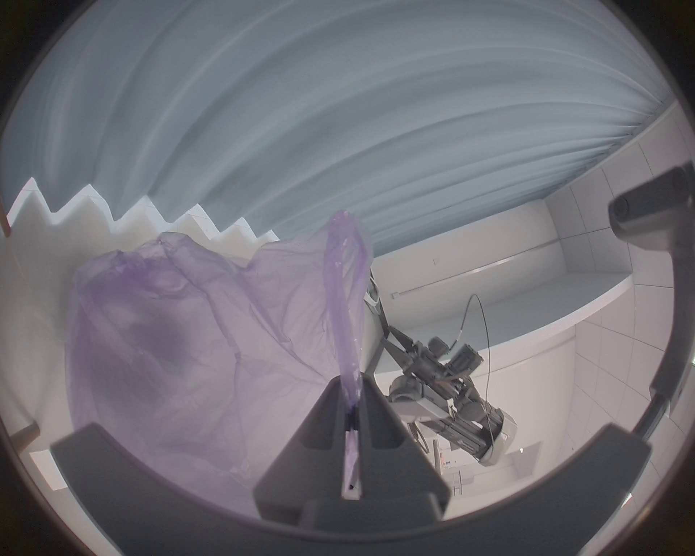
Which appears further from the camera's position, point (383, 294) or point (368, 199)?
point (383, 294)

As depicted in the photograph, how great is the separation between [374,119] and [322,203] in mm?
373

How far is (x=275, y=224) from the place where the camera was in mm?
752

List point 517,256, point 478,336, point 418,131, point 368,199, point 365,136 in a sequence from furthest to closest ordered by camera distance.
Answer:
point 517,256 → point 478,336 → point 368,199 → point 418,131 → point 365,136

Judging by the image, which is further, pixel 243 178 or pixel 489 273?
pixel 489 273

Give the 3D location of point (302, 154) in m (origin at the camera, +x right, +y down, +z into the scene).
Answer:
(-0.121, -0.338, 0.443)

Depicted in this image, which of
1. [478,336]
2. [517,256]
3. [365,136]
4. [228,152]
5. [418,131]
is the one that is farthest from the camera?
[517,256]

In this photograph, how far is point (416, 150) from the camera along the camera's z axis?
1.818ft

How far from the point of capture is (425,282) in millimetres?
2280

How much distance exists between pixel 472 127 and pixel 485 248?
1.998 m

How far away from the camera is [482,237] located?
197.8cm

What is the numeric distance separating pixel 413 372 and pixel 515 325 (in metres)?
1.763

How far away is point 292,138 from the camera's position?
412mm

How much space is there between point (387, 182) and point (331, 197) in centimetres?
25.2

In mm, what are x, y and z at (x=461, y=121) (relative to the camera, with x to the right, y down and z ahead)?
(373, -516, 439)

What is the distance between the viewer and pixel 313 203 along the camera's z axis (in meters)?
0.695

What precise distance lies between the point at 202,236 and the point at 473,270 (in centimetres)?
259.0

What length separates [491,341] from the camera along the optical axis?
1335mm

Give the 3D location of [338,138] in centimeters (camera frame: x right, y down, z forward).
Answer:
(-2.4, -36.5, 42.0)

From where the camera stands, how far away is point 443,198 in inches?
41.00

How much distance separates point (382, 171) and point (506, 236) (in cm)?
225.4

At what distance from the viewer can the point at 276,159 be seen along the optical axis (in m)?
0.451

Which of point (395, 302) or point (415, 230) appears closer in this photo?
point (415, 230)
